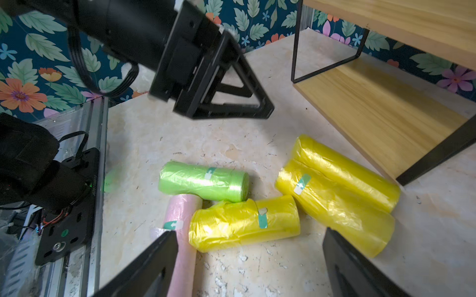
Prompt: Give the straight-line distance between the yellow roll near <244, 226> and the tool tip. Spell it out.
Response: One hundred fifteen millimetres.

